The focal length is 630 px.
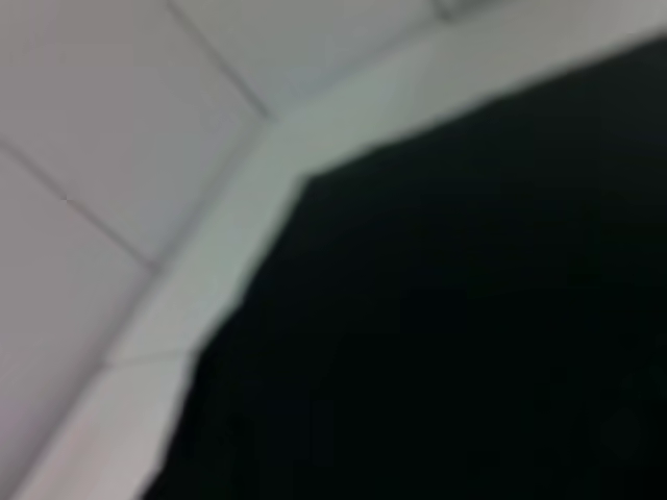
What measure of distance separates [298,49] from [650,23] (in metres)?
0.607

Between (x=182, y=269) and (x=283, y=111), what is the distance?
1.259ft

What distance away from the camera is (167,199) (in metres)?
1.052

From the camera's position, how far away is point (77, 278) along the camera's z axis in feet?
3.071

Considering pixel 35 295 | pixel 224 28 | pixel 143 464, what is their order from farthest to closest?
pixel 224 28, pixel 35 295, pixel 143 464

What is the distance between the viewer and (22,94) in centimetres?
90.7

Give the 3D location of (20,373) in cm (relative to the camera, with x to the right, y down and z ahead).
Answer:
(-43.5, 16.6, 87.0)

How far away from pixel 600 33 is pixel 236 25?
634mm

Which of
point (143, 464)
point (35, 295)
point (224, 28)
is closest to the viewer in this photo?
point (143, 464)

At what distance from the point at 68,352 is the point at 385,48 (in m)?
0.676

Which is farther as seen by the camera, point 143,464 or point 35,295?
point 35,295

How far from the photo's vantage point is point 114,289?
973 millimetres

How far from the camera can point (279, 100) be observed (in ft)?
3.908

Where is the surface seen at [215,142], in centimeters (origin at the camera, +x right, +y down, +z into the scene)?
(-22.2, -19.6, 112.8)

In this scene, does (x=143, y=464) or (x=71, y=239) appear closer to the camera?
(x=143, y=464)

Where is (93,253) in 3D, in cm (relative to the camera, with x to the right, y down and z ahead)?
(-37.0, 0.2, 95.6)

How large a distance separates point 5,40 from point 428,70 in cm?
60.3

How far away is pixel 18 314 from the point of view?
34.45 inches

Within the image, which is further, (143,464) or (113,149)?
(113,149)

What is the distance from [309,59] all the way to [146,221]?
391 mm

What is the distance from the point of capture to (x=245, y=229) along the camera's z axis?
958 mm

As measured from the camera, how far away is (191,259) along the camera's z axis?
1024 millimetres

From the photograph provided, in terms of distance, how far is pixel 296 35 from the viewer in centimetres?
107.0
